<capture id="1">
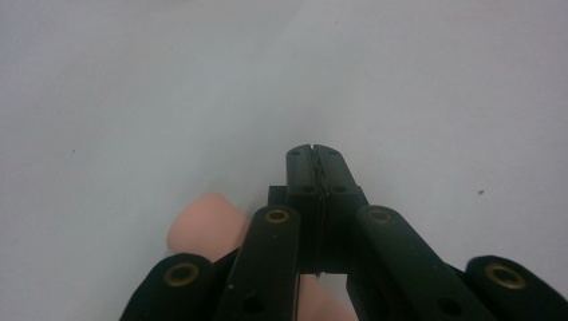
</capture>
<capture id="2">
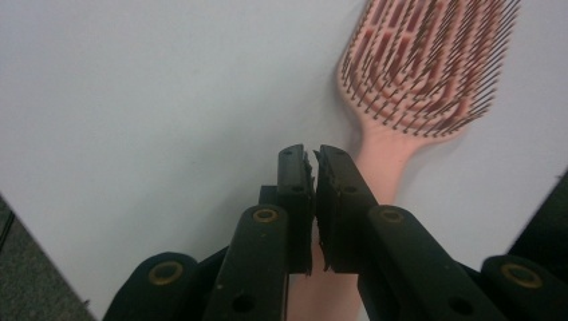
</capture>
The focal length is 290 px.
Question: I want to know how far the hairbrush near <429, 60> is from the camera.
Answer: 14.6 cm, roughly.

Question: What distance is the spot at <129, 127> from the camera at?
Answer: Looks like 15.7 cm.

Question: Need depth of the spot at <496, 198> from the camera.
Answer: Looks like 14.2 cm.

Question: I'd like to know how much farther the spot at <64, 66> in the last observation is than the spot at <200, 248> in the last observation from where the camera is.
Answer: The spot at <64, 66> in the last observation sits 2.7 cm further back.

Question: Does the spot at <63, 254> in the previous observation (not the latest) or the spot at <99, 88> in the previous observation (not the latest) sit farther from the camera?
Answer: I think the spot at <99, 88> in the previous observation (not the latest).

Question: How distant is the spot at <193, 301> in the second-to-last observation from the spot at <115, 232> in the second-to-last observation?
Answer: Close to 11.2 cm.

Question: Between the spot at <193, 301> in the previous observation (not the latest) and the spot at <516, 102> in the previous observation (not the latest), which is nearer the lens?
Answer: Looks like the spot at <193, 301> in the previous observation (not the latest).

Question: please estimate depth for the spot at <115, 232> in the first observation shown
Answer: It's about 14.2 cm away.

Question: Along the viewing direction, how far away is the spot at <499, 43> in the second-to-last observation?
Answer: The camera is 16.6 cm from the spot at <499, 43> in the second-to-last observation.

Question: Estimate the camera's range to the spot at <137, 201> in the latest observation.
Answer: 14.7 cm from the camera.

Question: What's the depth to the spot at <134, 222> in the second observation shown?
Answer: 14.4 cm, roughly.

